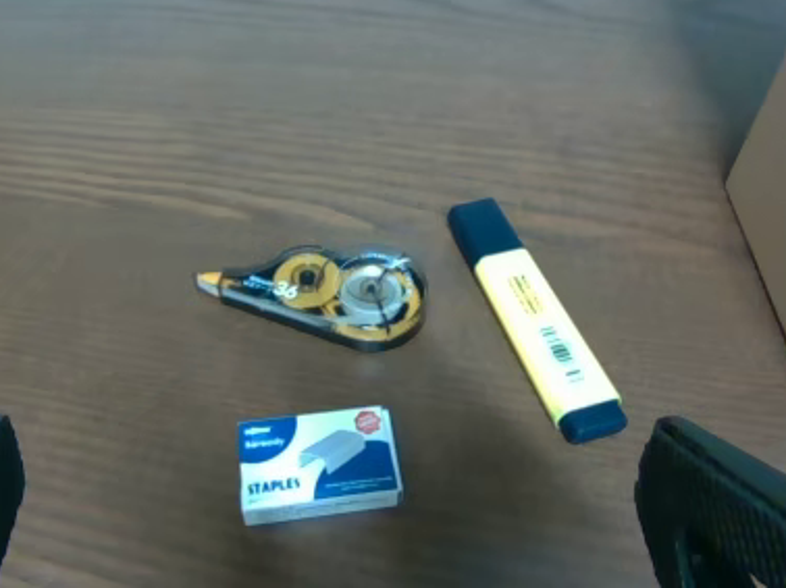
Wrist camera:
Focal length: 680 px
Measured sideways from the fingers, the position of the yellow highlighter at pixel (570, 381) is 4 inches right.
